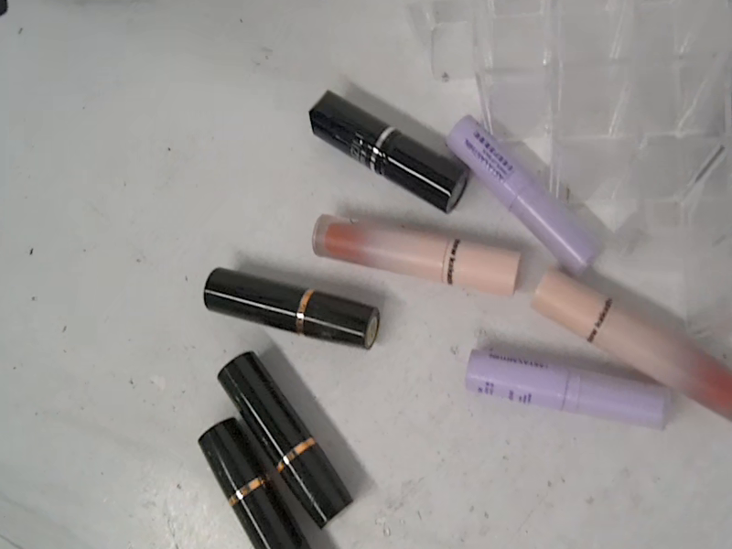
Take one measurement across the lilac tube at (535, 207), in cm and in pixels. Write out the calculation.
Physical span ~ 8.0 cm
Edge pixels: (454, 127), (590, 262)
Span in the image = sqrt((590 - 454)**2 + (262 - 127)**2) = 192 px
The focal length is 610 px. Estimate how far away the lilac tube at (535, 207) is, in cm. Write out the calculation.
Distance from the camera = focal length * physical span / span in the image = 610 * 8.0 / 192 = 25.4 cm
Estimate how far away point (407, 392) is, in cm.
27.5
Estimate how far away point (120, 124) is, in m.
0.318
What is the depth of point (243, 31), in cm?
31.1
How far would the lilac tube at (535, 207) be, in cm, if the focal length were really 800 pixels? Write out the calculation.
Distance from the camera = focal length * physical span / span in the image = 800 * 8.0 / 192 = 33.3 cm
